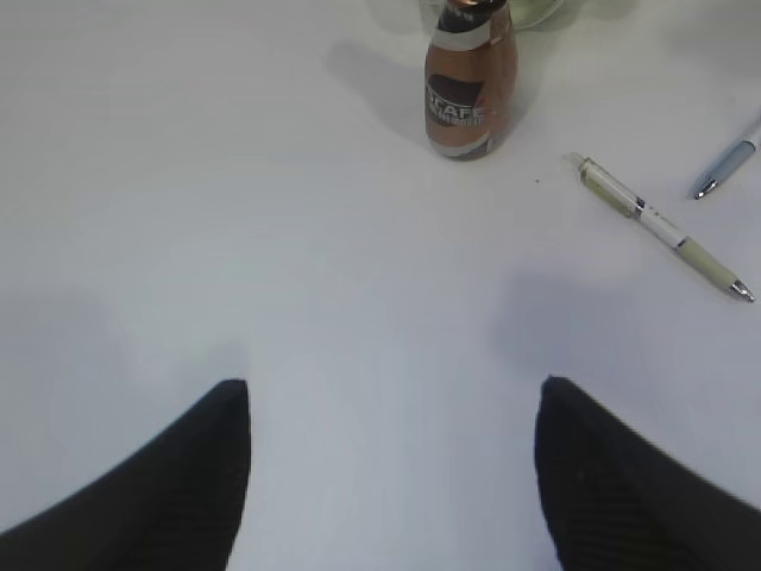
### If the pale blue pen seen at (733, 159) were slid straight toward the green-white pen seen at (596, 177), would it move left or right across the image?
Left.

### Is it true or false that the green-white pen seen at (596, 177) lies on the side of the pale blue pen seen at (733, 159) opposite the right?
True.

